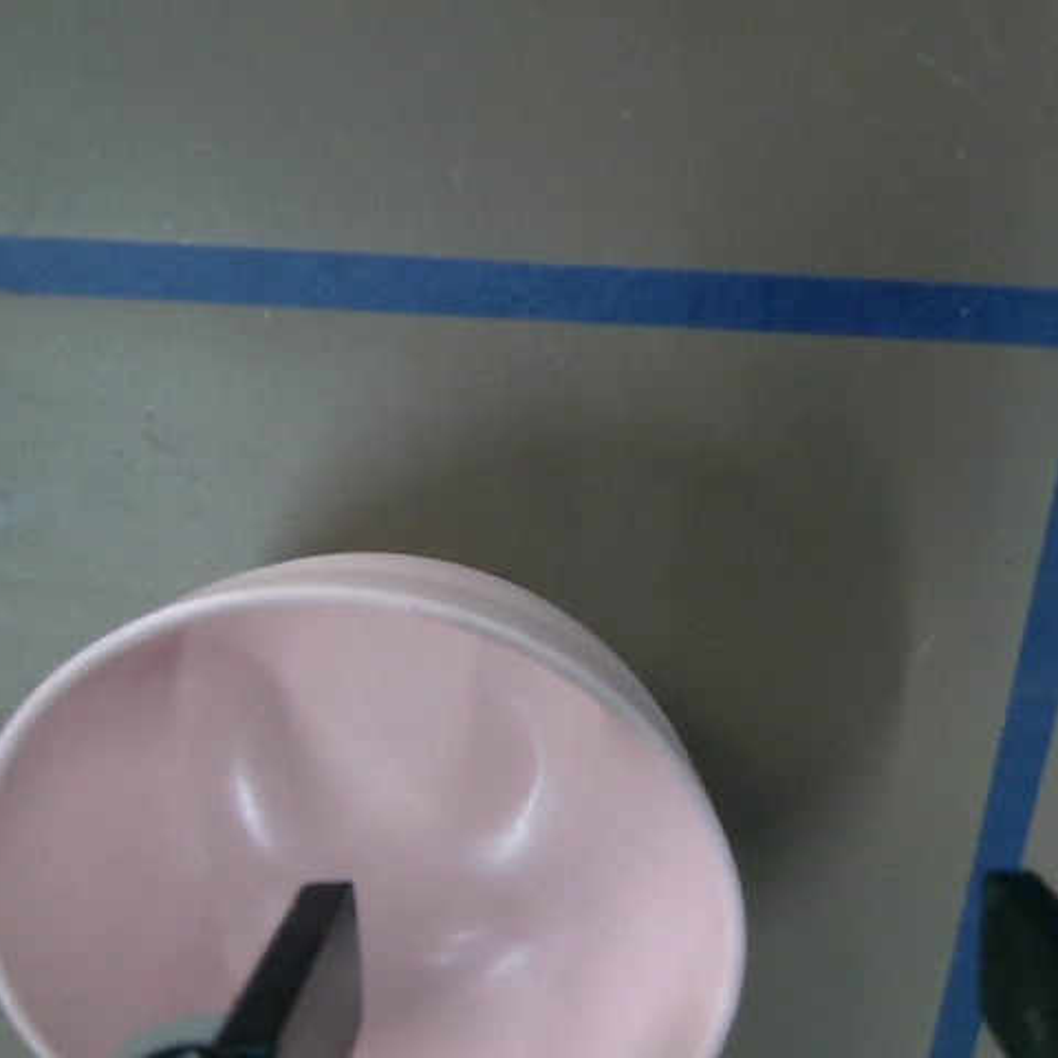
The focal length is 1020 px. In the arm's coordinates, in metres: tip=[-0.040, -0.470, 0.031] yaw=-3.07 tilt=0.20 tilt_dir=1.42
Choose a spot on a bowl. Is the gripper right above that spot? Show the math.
Bowl: pixel (360, 814)
Spot straight below the gripper: (657, 751)
Offset right in the image: about -0.061 m
Offset up in the image: about -0.013 m
Image right, in the arm's axes = (cos(yaw), sin(yaw)) = (cos(-3.07), sin(-3.07)) = (-0.997, -0.072)
Image up, in the arm's axes = (-sin(yaw), cos(yaw)) = (0.072, -0.997)
Move = offset right * image right + offset up * image up = -0.061 * (-0.997, -0.072) + (-0.013) * (0.072, -0.997) = (0.060, 0.017) m
Target = tip + move = (-0.040, -0.470) + (0.060, 0.017) = (0.020, -0.453) m
Length of the move = sqrt(0.060^2 + 0.017^2) = 0.062 m
Lined up (within 0.02 m)? 0.062 >= 0.02, so no
